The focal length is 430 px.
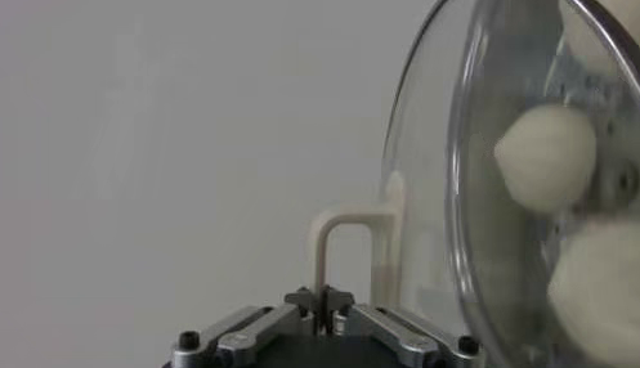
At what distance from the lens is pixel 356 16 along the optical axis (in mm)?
507

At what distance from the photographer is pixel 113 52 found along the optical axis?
0.498 meters

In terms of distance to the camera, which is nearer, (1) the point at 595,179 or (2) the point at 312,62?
(1) the point at 595,179

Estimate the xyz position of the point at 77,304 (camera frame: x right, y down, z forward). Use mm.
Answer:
(-302, 150, 509)

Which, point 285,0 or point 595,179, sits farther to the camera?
point 285,0

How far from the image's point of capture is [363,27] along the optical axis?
50.8cm

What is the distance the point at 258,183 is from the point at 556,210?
32.3 cm

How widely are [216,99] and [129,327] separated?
0.994 ft

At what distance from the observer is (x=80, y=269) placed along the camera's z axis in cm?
50.7

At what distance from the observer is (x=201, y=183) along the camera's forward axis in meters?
0.510

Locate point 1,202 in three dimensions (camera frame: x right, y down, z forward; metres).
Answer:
(-0.391, 0.023, 0.498)

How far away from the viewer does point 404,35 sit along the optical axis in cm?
51.1

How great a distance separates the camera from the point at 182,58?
50.3 cm

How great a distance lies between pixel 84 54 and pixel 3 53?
98mm

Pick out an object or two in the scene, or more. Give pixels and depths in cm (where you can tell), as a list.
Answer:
- white bar handle (321, 246)
- buns (546, 158): 28.8 cm
- cover (492, 107)

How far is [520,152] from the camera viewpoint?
300 mm

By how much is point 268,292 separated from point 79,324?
0.791 ft
